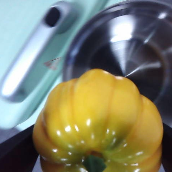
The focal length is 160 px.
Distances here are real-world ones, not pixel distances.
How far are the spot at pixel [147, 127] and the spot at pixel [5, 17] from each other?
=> 9.0 in
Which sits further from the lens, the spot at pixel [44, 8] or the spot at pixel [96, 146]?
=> The spot at pixel [44, 8]
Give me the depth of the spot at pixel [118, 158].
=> 3.1 in
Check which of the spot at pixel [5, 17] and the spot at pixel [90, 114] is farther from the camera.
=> The spot at pixel [5, 17]
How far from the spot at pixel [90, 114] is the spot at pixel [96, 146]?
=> 0.6 in
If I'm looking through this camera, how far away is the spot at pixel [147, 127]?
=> 3.1 in
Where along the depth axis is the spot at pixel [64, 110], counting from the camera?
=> 3.2 in
